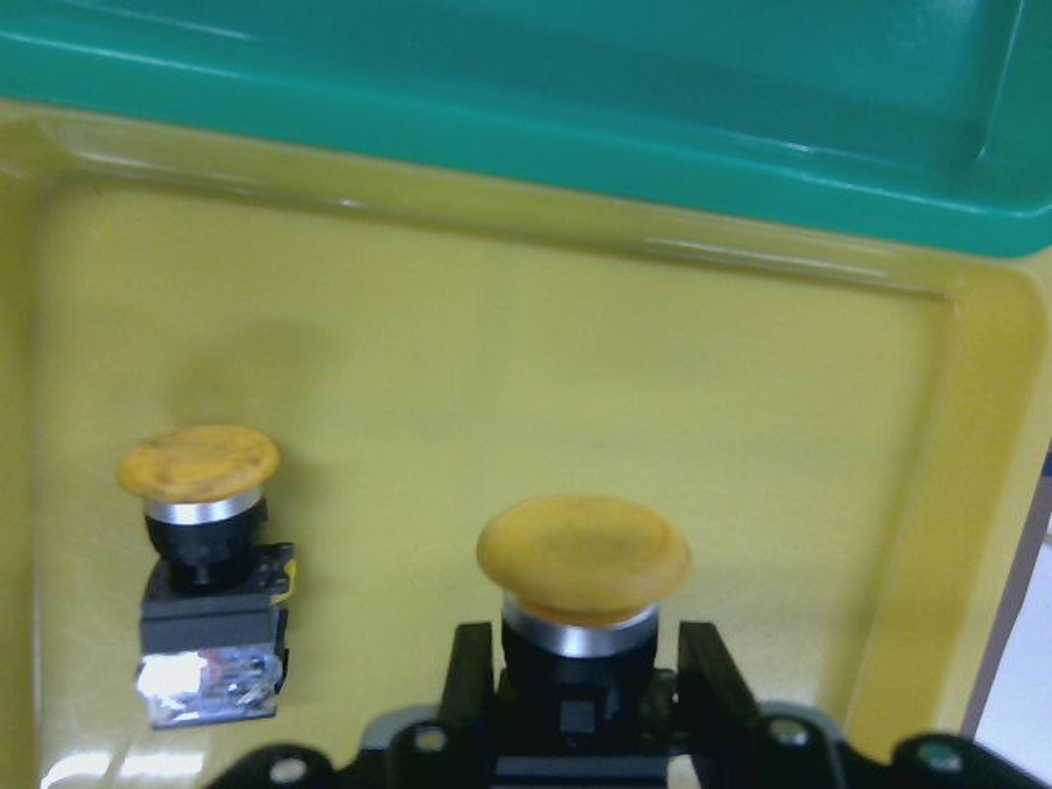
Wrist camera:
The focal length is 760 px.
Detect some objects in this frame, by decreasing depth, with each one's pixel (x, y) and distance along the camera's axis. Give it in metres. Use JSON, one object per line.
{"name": "yellow tray", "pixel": [847, 438], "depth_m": 0.264}
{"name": "green tray", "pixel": [904, 120], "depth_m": 0.238}

